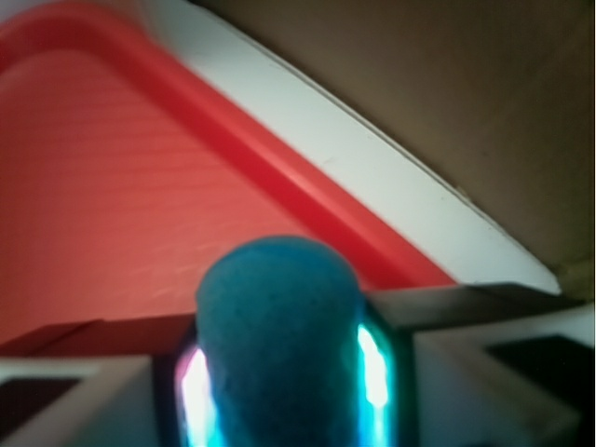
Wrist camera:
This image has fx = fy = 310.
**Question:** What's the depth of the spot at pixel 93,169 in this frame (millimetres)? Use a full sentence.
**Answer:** The range from the camera to the spot at pixel 93,169 is 129 millimetres.

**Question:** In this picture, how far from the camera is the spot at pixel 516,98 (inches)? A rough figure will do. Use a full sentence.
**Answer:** The camera sees the spot at pixel 516,98 at a depth of 4 inches.

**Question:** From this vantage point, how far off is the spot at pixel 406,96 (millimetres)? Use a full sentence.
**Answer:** Looking through the camera, the spot at pixel 406,96 is about 132 millimetres away.

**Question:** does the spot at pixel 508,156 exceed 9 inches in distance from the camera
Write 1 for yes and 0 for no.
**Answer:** 0

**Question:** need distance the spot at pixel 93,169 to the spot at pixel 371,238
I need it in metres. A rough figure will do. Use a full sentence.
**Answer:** The distance of the spot at pixel 93,169 from the spot at pixel 371,238 is about 0.12 metres.

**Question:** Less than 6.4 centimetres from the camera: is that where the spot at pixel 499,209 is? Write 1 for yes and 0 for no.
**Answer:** 0

